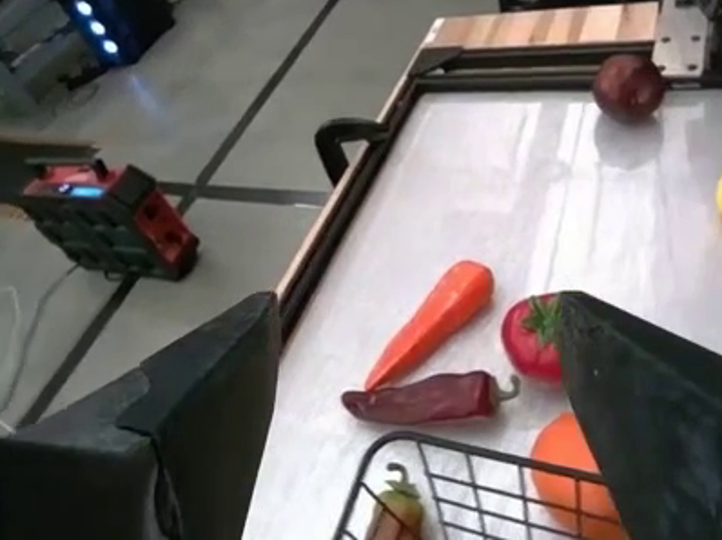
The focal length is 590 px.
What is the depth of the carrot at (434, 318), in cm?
49.9
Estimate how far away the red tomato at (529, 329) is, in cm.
43.0
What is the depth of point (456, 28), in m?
0.846
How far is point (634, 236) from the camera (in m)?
0.522
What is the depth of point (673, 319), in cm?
45.8
